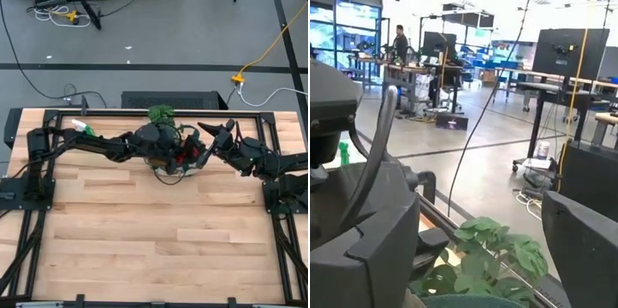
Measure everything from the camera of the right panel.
Q1. I need to know: is point (324,121) over 0.25 ft from the camera? Format: JSON
A1. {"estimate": true}

Q2. Between point (594,142) and point (401,211), what's the distance? Give it in feet. Format: JSON
A2. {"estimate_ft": 8.5}

Q3. Can you tell how far point (594,142) is from the camera? Give it in feet. Format: JSON
A3. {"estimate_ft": 7.9}

